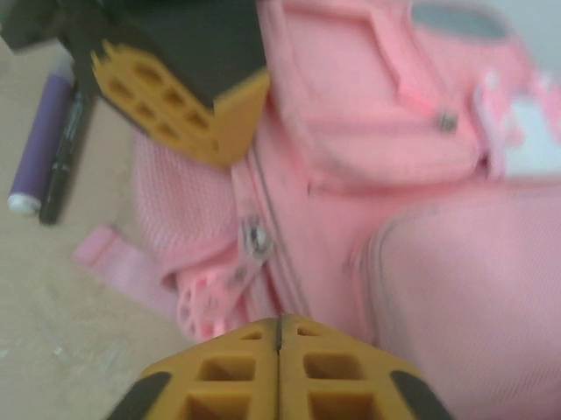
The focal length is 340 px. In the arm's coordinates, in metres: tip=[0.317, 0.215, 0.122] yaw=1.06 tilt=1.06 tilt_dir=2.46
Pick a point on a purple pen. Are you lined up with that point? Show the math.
Purple pen: at (38, 141)
Where the gripper would land, going straight down: (260, 356)
Offset right in the picture ≈ -0.125 m
Offset up in the picture ≈ 0.123 m
Picture right, in the arm's axes = (cos(yaw), sin(yaw)) = (cos(1.06), sin(1.06)) = (0.489, 0.872)
Picture up, in the arm's axes = (-sin(yaw), cos(yaw)) = (-0.872, 0.489)
Move = offset right · picture right + offset up · picture up = -0.125 · (0.489, 0.872) + 0.123 · (-0.872, 0.489) = (-0.168, -0.049) m
Goal = tip + move = (0.317, 0.215) + (-0.168, -0.049) = (0.149, 0.166) m
Distance to move = √((-0.168)² + (-0.049)²) = 0.175 m
Lined up (within 0.02 m)? 0.175 ≥ 0.02, so no
